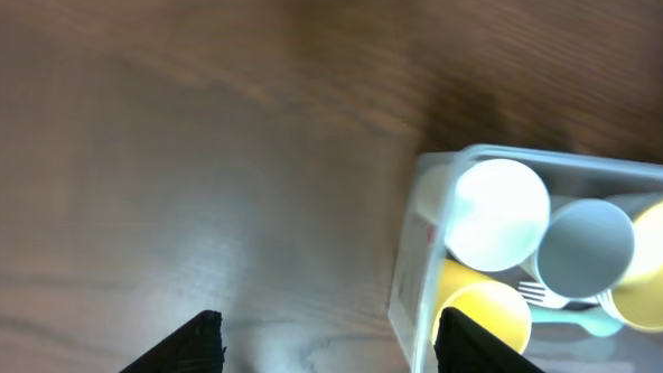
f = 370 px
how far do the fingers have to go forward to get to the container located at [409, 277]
approx. 16.5 centimetres
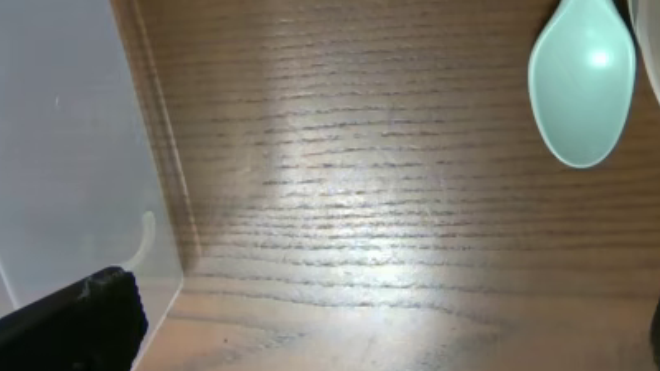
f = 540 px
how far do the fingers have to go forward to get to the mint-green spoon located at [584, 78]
approx. 8.9 centimetres
